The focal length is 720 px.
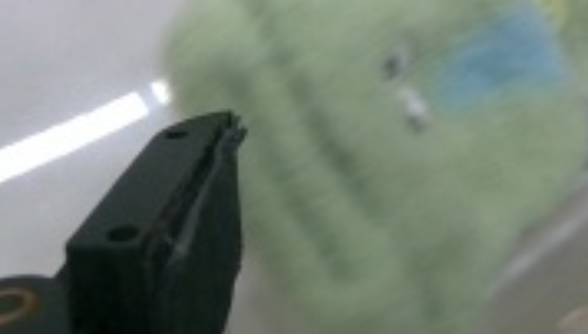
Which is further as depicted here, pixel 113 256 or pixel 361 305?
pixel 361 305

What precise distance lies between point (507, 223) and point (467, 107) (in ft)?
0.07

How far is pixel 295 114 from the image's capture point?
112 mm

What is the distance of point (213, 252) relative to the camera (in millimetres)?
82

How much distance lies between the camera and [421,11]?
0.412ft

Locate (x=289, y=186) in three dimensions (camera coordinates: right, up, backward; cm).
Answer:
(0.0, -0.3, -11.2)

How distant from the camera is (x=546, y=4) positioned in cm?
14.4

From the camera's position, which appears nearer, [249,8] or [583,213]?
[249,8]

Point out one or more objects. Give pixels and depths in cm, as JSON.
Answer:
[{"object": "plush", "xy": [417, 143], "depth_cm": 12.4}]

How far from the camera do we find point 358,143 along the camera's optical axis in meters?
0.12

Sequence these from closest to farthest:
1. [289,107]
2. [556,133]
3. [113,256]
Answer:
[113,256] < [289,107] < [556,133]

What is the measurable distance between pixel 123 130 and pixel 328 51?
0.219 ft

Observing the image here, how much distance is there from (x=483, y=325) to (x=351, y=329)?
70 millimetres

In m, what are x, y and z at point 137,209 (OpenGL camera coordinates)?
(-0.015, -0.004, -0.073)

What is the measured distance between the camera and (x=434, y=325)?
0.12 metres

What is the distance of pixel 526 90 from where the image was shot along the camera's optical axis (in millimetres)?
133

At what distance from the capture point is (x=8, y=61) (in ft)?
0.54

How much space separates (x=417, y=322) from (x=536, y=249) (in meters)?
0.07
